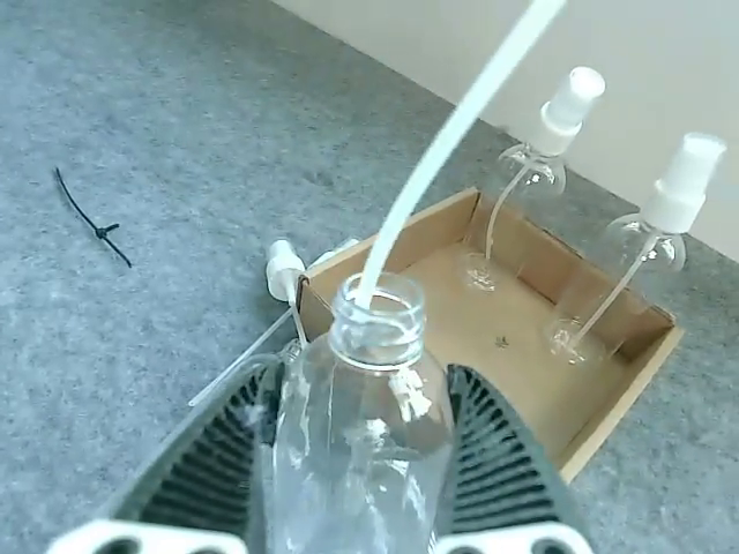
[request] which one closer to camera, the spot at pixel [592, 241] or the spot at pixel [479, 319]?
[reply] spot at pixel [479, 319]
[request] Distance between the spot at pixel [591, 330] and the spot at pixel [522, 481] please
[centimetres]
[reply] 23.2
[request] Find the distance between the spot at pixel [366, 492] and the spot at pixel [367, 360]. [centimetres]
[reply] 2.8
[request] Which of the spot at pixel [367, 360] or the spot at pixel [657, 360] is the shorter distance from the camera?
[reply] spot at pixel [367, 360]
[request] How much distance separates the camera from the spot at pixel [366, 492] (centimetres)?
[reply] 10.9
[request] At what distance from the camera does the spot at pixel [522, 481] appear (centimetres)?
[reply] 8.6
